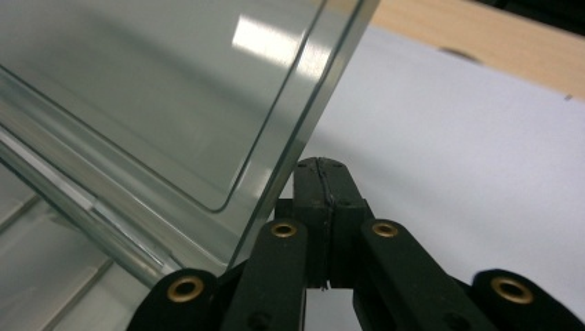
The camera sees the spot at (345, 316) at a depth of 11.0 centimetres.
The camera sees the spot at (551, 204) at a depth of 12.8 centimetres.
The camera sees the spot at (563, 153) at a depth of 13.9 centimetres.
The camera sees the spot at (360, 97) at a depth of 15.8 centimetres.
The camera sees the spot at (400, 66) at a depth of 16.8 centimetres.
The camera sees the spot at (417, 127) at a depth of 14.8 centimetres.
